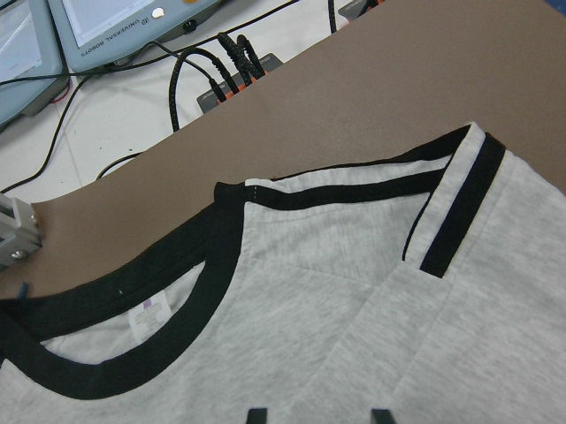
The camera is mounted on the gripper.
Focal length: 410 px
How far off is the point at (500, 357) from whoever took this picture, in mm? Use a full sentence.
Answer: The camera sees the point at (500, 357) at a depth of 180 millimeters.
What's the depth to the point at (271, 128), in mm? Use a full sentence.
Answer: The z-distance from the camera to the point at (271, 128) is 279 millimeters.
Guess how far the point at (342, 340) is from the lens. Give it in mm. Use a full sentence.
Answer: The estimated depth of the point at (342, 340) from the camera is 198 millimeters.
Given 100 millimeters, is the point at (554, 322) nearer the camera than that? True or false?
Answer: false
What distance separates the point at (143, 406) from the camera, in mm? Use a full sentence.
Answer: The photo places the point at (143, 406) at a depth of 220 millimeters.
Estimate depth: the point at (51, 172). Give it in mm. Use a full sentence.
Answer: Relative to the camera, the point at (51, 172) sits at a depth of 462 millimeters.
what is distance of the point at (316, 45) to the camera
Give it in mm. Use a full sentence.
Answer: The z-distance from the camera to the point at (316, 45) is 299 millimeters.
